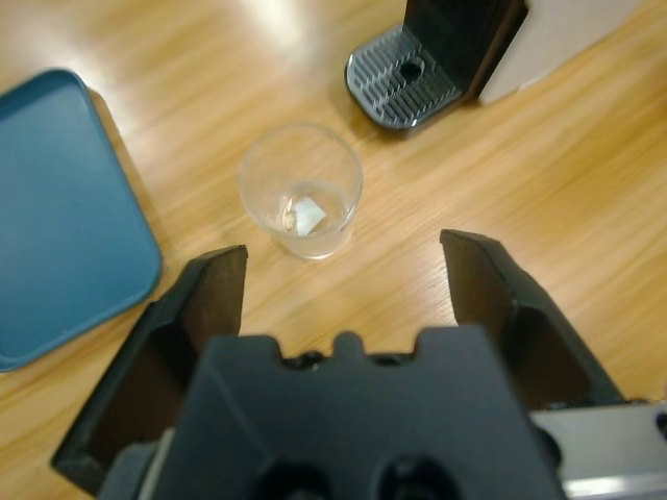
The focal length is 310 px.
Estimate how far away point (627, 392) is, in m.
0.236
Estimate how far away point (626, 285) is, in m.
0.248
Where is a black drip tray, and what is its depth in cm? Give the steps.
Pixel: (397, 82)
Endpoints: (365, 45), (428, 117)
Span in the image = √((428 − 365)² + (117 − 45)²) = 96 px
Actual span ≈ 8.2 cm
Distance = focal length × actual span ÷ span in the image = 310 × 8.2 ÷ 96 = 26.5 cm
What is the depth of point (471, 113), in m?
0.272
